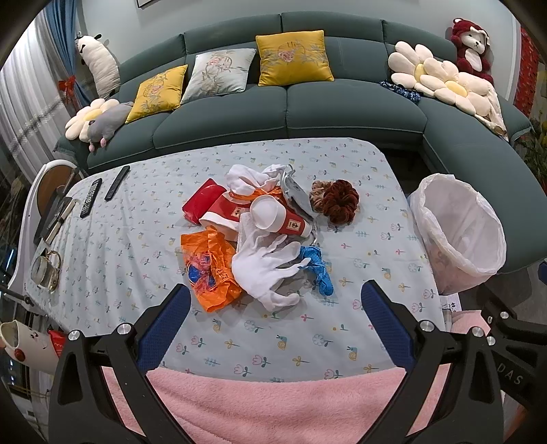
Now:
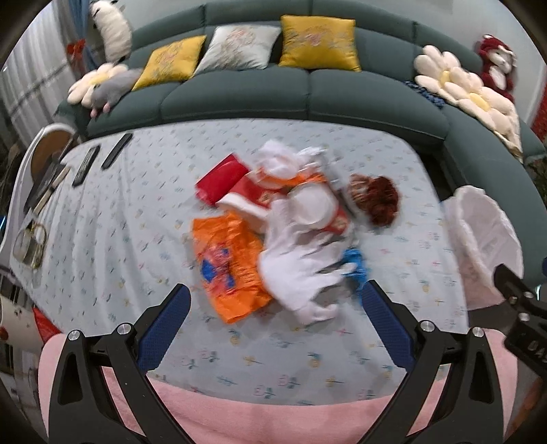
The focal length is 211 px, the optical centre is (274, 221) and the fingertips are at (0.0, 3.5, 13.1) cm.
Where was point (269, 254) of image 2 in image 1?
[239, 256]
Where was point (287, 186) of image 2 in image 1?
[250, 201]
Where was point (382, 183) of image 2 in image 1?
[339, 186]
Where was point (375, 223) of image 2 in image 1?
[335, 222]
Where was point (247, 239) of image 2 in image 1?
[224, 247]
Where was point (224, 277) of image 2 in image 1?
[207, 278]
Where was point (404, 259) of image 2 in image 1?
[365, 251]
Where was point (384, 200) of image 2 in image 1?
[341, 201]
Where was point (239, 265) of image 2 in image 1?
[217, 267]
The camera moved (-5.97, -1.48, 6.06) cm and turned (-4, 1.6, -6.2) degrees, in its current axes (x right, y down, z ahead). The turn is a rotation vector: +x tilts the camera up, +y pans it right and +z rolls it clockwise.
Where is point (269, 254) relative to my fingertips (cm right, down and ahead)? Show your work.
Match in image 1: (239, 256)
Lens distortion: small
With the camera's turn undone = (239, 256) rotated by (4, -1.6, 6.2) degrees = (230, 237)
Parallax in x = 230 - 269 = -39 px
Pixels from centre = 230 - 274 = -44 px
Depth = (focal length × move right - pixels from centre × move ahead) / parallax = (211 × (-5.97) - (-44) × 6.06) / (-39) = (-1259.67 - (-266.64)) / (-39) = -993.03 / (-39) = 25.5 cm
Right of the camera = (x - centre x) × depth / focal length = (269 - 274) × 25.5 / 211 = -0.6 cm
Down from the camera = (y - centre y) × depth / focal length = (254 - 221) × 25.5 / 211 = 4.0 cm
From the fingertips = (right, down, depth) - fingertips = (-0.6, 4.0, 25.5) - (0.0, 3.5, 13.1) = (-0.6, 0.5, 12.4) cm
Would the fingertips close on that exact spot? no
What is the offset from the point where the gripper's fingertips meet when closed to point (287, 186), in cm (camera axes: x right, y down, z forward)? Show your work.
Match in image 1: (250, 201)
Lens distortion: small
With the camera's turn undone = (250, 201) rotated by (4, -1.6, 6.2) degrees = (247, 183)
Parallax in x = 247 - 287 = -40 px
Pixels from centre = 247 - 274 = -27 px
Depth = (focal length × move right - pixels from centre × move ahead) / parallax = (211 × (-5.97) - (-27) × 6.06) / (-40) = (-1259.67 - (-163.62)) / (-40) = -1096.05 / (-40) = 27.4 cm
Right of the camera = (x - centre x) × depth / focal length = (287 - 274) × 27.4 / 211 = 1.7 cm
Down from the camera = (y - centre y) × depth / focal length = (186 - 221) × 27.4 / 211 = -4.5 cm
From the fingertips = (right, down, depth) - fingertips = (1.7, -4.5, 27.4) - (0.0, 3.5, 13.1) = (1.7, -8.0, 14.3) cm
Would the fingertips close on that exact spot? no
